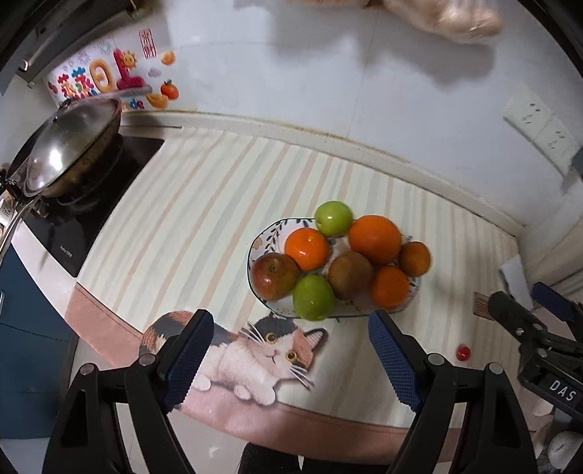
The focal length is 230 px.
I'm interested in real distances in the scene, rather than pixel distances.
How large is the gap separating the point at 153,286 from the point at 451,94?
0.600m

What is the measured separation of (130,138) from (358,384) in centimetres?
79.2

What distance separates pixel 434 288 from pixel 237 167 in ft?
1.468

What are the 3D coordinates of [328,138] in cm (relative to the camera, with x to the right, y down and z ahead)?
(7.8, -20.7, 45.1)

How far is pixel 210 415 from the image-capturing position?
0.249 meters

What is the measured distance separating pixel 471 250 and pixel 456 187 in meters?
0.144

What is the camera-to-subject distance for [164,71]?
384 mm

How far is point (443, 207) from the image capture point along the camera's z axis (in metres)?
0.441

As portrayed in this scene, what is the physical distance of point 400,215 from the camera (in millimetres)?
421

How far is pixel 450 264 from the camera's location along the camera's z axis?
0.378 meters

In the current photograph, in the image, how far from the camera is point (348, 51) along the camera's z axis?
281 millimetres

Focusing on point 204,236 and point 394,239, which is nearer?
point 394,239

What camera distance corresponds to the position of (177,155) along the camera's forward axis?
0.472m

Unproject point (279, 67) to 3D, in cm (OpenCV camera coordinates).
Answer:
(-2.2, -31.2, 34.5)

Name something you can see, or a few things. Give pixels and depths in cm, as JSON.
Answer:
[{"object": "patterned plate", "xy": [260, 238], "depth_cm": 35.5}, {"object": "back green apple", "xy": [334, 218], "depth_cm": 32.6}, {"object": "striped mat", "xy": [197, 203], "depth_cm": 41.4}]

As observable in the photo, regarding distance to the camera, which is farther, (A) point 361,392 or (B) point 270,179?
(B) point 270,179

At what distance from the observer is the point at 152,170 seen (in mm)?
452

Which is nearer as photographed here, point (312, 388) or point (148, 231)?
point (312, 388)
